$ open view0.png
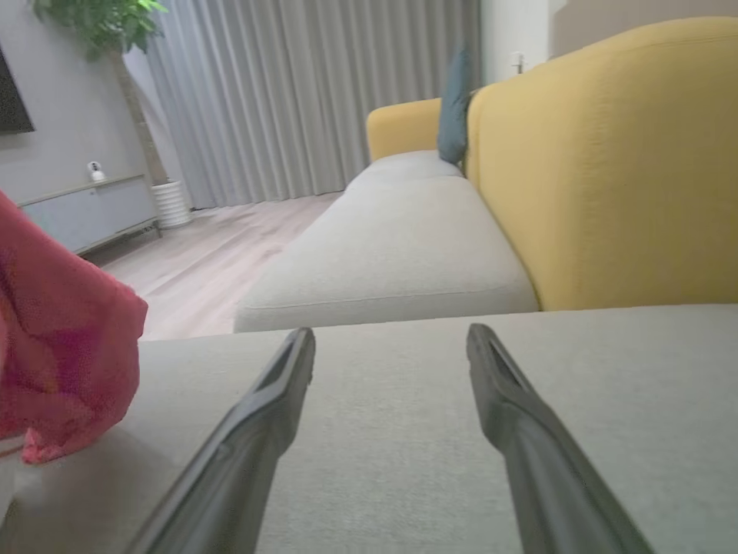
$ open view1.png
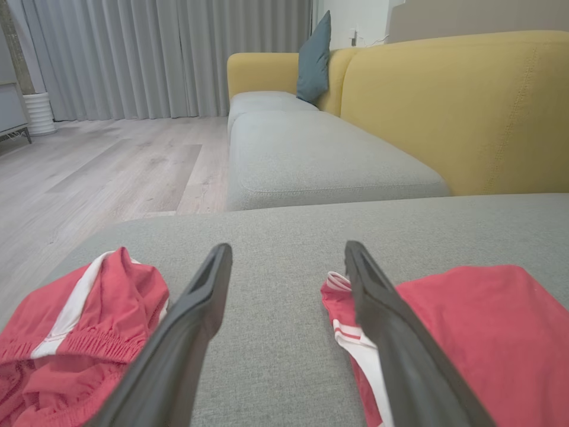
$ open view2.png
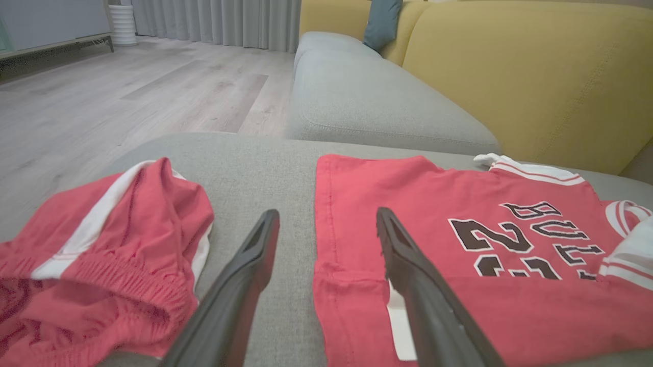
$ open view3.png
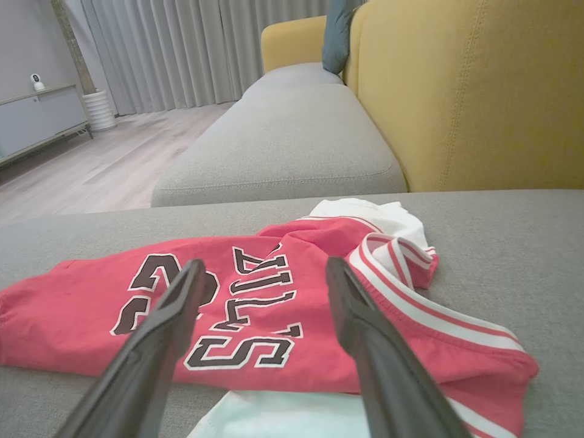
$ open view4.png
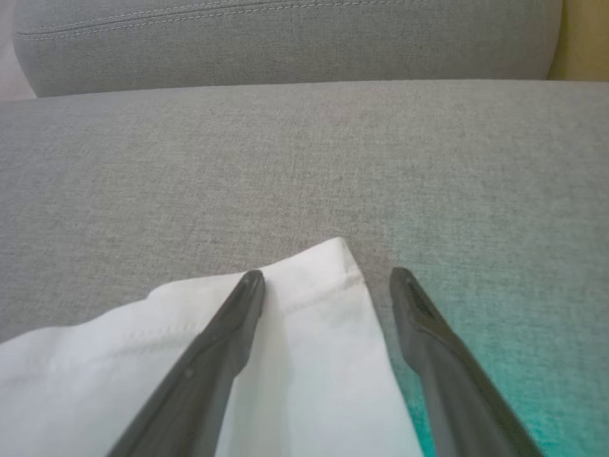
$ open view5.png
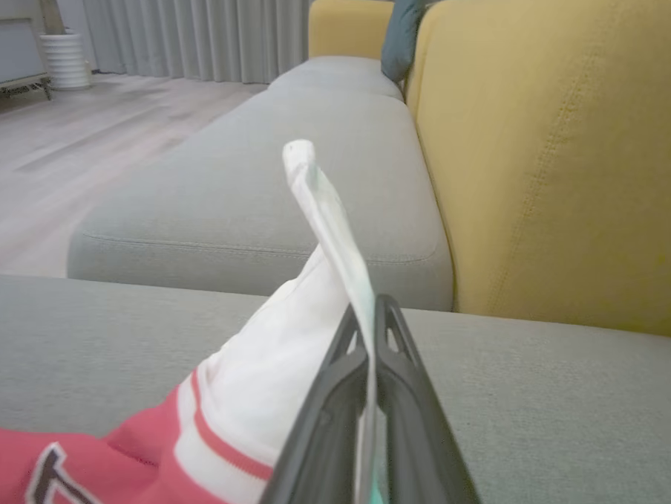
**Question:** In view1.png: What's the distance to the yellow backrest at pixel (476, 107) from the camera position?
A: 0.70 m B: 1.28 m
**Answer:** A: 0.70 m

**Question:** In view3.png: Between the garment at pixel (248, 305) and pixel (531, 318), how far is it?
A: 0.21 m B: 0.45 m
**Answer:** A: 0.21 m

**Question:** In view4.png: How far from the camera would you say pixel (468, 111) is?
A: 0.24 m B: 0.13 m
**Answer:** B: 0.13 m

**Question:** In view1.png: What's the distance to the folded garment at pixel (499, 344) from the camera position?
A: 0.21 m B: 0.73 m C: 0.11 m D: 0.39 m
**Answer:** A: 0.21 m

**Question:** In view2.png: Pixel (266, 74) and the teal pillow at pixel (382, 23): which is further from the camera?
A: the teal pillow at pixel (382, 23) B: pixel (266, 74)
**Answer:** B: pixel (266, 74)

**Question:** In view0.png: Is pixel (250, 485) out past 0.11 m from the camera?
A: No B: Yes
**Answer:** A: No

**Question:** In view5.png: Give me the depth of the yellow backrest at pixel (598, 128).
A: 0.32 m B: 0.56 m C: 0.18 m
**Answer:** A: 0.32 m

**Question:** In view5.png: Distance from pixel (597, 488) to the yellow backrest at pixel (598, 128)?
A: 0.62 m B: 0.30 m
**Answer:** B: 0.30 m

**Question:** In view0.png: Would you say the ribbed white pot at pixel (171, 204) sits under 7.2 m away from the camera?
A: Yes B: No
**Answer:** A: Yes

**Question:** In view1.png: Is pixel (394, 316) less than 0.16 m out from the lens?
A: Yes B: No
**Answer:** A: Yes

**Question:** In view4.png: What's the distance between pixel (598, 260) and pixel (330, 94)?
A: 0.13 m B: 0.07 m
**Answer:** A: 0.13 m

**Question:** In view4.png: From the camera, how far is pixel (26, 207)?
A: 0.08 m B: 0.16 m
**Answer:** B: 0.16 m

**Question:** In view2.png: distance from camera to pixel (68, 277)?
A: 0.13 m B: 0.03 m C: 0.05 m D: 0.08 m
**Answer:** A: 0.13 m

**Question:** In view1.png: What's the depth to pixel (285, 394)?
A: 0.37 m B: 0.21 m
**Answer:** B: 0.21 m

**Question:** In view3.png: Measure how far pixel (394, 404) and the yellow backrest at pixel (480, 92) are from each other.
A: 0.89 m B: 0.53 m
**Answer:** B: 0.53 m

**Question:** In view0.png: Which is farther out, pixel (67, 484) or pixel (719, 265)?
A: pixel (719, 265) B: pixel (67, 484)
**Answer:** A: pixel (719, 265)

